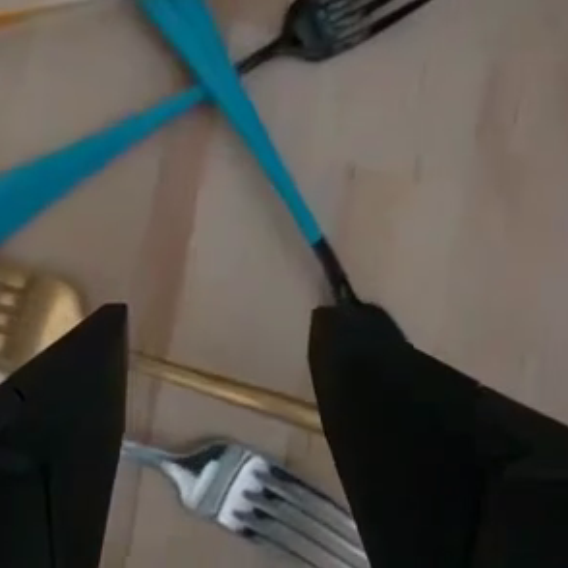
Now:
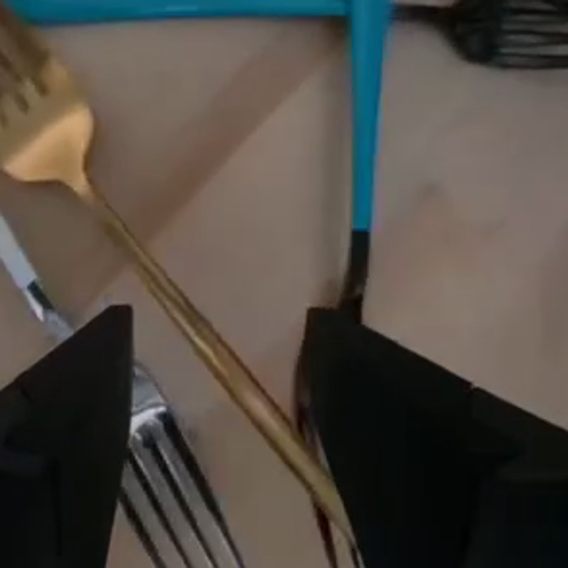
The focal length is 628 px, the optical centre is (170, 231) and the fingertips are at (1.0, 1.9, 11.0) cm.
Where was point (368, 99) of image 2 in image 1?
[260, 142]
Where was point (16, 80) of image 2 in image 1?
out of view
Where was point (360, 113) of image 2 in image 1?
[261, 156]
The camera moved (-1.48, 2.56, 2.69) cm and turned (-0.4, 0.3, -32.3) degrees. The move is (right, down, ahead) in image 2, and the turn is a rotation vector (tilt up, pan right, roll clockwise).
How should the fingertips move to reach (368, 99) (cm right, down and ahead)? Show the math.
Same point in image 1: (260, 142)
Lens distortion: small
Without the rotation = (260, 142) rotated by (0.4, -0.3, 32.3) degrees = (292, 199)
Parallax in y = 199 - 99 = 100 px
Pixels from centre = 199 - 231 = -32 px
Depth = (focal length × move down - pixels from centre × move ahead) / parallax = (628 × 2.56 - (-32) × 2.69) / 100 = (1607.68 - (-86.08)) / 100 = 1693.76 / 100 = 16.9 cm
Right of the camera = (x - centre x) × depth / focal length = (368 - 170) × 16.9 / 628 = 5.3 cm
Down from the camera = (y - centre y) × depth / focal length = (99 - 231) × 16.9 / 628 = -3.6 cm
From the fingertips = (right, down, depth) - fingertips = (5.3, -3.6, 16.9) - (1.0, 1.9, 11.0) = (4.3, -5.5, 5.9) cm
Is that point where the fingertips would close? no
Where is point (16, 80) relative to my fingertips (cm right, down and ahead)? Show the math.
Same point in image 1: out of view, so can't triangulate
Depth by eye ≈ 15.2 cm
Right of the camera = (x - centre x) × depth / focal length = (16 - 170) × 15.2 / 628 = -3.7 cm
Down from the camera = (y - centre y) × depth / focal length = (80 - 231) × 15.2 / 628 = -3.7 cm
From the fingertips = (right, down, depth) - fingertips = (-3.7, -3.7, 15.2) - (1.0, 1.9, 11.0) = (-4.7, -5.6, 4.2) cm
Is that point where the fingertips would close? no
